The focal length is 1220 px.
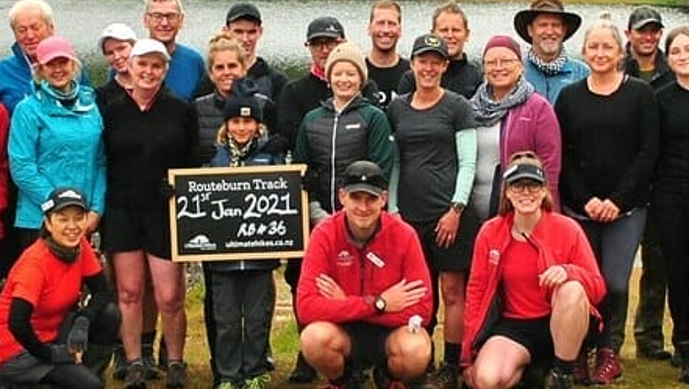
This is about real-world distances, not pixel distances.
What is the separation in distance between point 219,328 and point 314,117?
142 centimetres

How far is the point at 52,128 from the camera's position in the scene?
7.18 m

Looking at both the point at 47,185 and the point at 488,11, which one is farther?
the point at 488,11

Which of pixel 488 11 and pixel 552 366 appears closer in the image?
pixel 552 366

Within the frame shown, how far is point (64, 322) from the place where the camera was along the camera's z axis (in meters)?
7.03

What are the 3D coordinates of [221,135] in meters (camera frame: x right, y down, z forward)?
(-0.77, -0.37, 7.59)

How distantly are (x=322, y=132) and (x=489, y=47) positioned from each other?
113cm

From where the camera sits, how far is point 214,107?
7643 millimetres

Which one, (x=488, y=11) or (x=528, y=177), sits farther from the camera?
(x=488, y=11)

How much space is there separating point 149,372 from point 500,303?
240 centimetres

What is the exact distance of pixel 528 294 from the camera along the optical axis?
6.97 metres

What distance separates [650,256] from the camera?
8630mm

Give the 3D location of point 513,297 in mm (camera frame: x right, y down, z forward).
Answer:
(960, 583, 7013)

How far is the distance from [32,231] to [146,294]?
89 centimetres

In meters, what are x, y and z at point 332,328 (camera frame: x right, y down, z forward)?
(-0.07, 0.74, 6.81)

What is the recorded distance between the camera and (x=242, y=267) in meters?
7.50

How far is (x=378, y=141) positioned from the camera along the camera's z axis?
7259 mm

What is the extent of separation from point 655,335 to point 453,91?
7.28ft

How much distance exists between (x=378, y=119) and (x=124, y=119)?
1.56m

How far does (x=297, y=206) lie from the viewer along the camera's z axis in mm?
7387

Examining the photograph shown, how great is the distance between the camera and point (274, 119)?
306 inches
